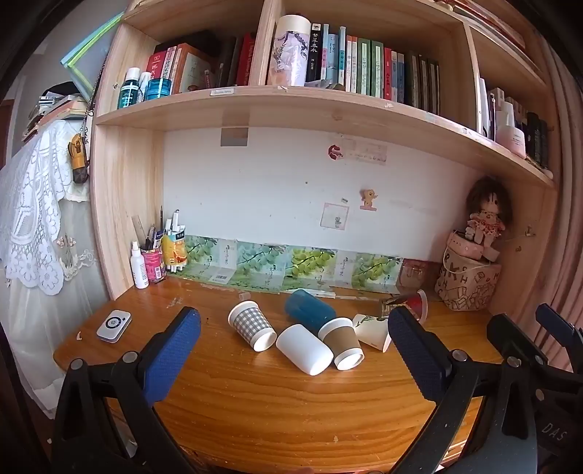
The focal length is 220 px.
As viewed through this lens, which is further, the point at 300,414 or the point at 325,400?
the point at 325,400

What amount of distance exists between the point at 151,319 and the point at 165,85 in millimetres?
541

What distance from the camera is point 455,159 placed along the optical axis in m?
0.493

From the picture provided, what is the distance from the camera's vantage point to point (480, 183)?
515mm

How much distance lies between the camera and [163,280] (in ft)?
1.898

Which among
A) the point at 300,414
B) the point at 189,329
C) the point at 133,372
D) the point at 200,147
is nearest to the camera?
the point at 133,372

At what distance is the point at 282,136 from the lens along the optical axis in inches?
22.28

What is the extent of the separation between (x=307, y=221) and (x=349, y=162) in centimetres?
20.6

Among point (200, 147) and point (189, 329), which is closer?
point (189, 329)

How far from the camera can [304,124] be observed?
1.624ft

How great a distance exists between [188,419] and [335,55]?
70.7 centimetres

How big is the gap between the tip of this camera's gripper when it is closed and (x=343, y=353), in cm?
27.2

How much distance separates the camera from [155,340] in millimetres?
74

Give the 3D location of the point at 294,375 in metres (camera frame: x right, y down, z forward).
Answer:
(0.003, 0.229, 0.343)

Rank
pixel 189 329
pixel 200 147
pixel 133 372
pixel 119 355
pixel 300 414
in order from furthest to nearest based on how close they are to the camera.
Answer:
pixel 200 147
pixel 119 355
pixel 300 414
pixel 189 329
pixel 133 372

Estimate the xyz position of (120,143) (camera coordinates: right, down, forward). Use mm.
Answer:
(-426, -250, 393)

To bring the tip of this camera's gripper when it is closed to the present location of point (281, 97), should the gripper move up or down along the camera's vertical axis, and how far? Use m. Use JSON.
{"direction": "up", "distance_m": 0.254}

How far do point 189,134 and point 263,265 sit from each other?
0.471 m

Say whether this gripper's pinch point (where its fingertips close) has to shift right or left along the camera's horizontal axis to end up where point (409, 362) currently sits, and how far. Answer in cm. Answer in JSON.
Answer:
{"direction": "right", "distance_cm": 5.2}

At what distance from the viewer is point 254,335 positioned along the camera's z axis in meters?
0.372

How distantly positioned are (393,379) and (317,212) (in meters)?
0.466

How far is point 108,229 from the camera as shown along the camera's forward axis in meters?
0.412

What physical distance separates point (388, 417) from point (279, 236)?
1.762 feet

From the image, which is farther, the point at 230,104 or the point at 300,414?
the point at 230,104

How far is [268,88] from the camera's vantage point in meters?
0.270

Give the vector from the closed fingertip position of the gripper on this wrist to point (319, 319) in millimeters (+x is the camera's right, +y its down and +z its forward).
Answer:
(56, 121, 312)

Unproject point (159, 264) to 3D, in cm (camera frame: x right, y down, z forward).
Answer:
(-38.2, 5.9, 56.4)
